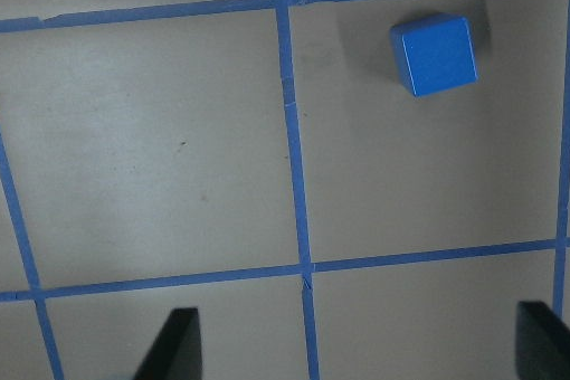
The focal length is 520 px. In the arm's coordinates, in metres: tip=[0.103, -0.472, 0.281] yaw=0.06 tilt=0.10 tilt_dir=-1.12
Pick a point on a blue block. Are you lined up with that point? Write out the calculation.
Blue block: at (431, 47)
Going straight down, the gripper lands at: (317, 127)
Gap right in the image ≈ 0.083 m
Gap up in the image ≈ 0.068 m
Image right, in the arm's axes = (cos(yaw), sin(yaw)) = (cos(0.06), sin(0.06)) = (0.998, 0.060)
Image up, in the arm's axes = (-sin(yaw), cos(yaw)) = (-0.060, 0.998)
Move = gap right × image right + gap up × image up = 0.083 × (0.998, 0.060) + 0.068 × (-0.060, 0.998) = (0.079, 0.073) m
Goal = tip + move = (0.103, -0.472) + (0.079, 0.073) = (0.182, -0.399) m
Length of the move = √(0.079² + 0.073²) = 0.108 m
Lined up (within 0.02 m)? 0.108 ≥ 0.02, so no
